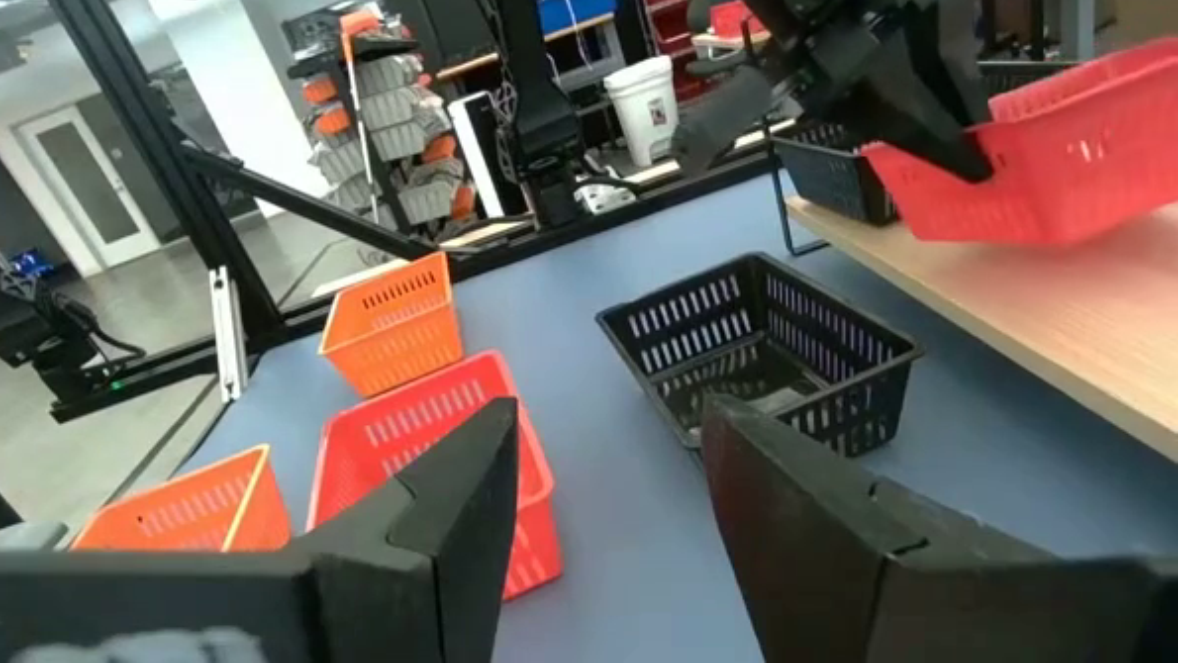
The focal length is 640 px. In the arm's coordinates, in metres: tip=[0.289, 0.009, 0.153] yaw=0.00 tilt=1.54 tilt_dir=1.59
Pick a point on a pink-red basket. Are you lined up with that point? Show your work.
Pink-red basket: pixel (1079, 135)
Spot straight below the gripper: below the picture
Gap right in the picture ≈ 0.195 m
Gap up in the picture ≈ 0.164 m
Picture right, in the arm's axes = (cos(yaw), sin(yaw)) = (cos(0.00), sin(0.00)) = (1.000, 0.000)
Picture up, in the arm's axes = (-sin(yaw), cos(yaw)) = (0.000, 1.000)
Move = gap right * picture right + gap up * picture up = 0.195 * (1.000, 0.000) + 0.164 * (0.000, 1.000) = (0.195, 0.164) m
New position = tip + move = (0.289, 0.009) + (0.195, 0.164) = (0.484, 0.173) m
Distance to move = sqrt(0.195^2 + 0.164^2) = 0.255 m
Lined up (within 0.02 m)? 0.255 >= 0.02, so no
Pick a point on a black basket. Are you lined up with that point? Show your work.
Black basket: pixel (739, 333)
Spot straight below the gripper: below the picture
Gap right in the picture ≈ 0.067 m
Gap up in the picture ≈ 0.282 m
Picture right, in the arm's axes = (cos(yaw), sin(yaw)) = (cos(0.00), sin(0.00)) = (1.000, 0.000)
Picture up, in the arm's axes = (-sin(yaw), cos(yaw)) = (0.000, 1.000)
Move = gap right * picture right + gap up * picture up = 0.067 * (1.000, 0.000) + 0.282 * (0.000, 1.000) = (0.067, 0.282) m
New position = tip + move = (0.289, 0.009) + (0.067, 0.282) = (0.356, 0.291) m
Distance to move = sqrt(0.067^2 + 0.282^2) = 0.290 m
Lined up (within 0.02 m)? 0.290 >= 0.02, so no
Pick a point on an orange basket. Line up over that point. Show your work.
Orange basket: pixel (216, 511)
Spot straight below the gripper: below the picture
Gap right in the picture ≈ -0.265 m
Gap up in the picture ≈ 0.214 m
Picture right, in the arm's axes = (cos(yaw), sin(yaw)) = (cos(0.00), sin(0.00)) = (1.000, 0.000)
Picture up, in the arm's axes = (-sin(yaw), cos(yaw)) = (0.000, 1.000)
Move = gap right * picture right + gap up * picture up = -0.265 * (1.000, 0.000) + 0.214 * (0.000, 1.000) = (-0.265, 0.214) m
New position = tip + move = (0.289, 0.009) + (-0.265, 0.214) = (0.024, 0.223) m
Distance to move = sqrt((-0.265)^2 + 0.214^2) = 0.341 m
Already lined up (within 0.02 m)? 0.341 >= 0.02, so no
